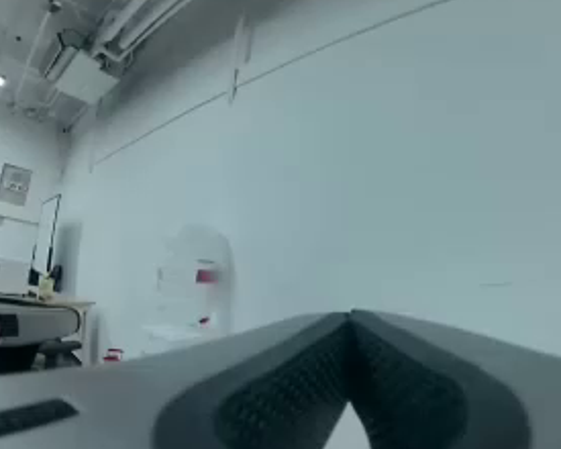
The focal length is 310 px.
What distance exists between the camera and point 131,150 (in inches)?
95.72

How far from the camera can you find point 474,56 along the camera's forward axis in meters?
0.785

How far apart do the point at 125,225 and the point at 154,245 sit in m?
0.506

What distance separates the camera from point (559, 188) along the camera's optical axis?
61.0 centimetres

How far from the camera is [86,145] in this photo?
11.398ft

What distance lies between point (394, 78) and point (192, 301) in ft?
3.949

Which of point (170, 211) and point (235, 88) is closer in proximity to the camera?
point (235, 88)

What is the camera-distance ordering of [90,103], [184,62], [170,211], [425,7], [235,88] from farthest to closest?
[90,103] → [184,62] → [170,211] → [235,88] → [425,7]

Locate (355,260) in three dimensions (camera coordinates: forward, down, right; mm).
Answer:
(1009, 123, 245)

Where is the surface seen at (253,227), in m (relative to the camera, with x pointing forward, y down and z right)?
(1.344, 0.014, -0.113)

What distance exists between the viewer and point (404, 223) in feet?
2.980

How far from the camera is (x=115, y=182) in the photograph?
100.35 inches

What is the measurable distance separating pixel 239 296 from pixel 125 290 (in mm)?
1173

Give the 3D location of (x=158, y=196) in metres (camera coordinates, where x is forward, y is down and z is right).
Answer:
(1.970, -0.157, -0.782)

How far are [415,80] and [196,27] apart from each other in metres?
1.986

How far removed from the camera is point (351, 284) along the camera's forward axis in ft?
3.310

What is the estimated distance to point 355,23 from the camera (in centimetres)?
113.0

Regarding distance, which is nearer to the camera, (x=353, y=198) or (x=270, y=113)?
(x=353, y=198)

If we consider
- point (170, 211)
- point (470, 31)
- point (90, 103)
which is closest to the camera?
point (470, 31)

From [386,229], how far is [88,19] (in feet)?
10.702

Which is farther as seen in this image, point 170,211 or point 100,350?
point 100,350

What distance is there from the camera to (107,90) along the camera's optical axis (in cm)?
287.7

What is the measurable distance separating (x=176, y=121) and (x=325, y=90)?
1206 mm
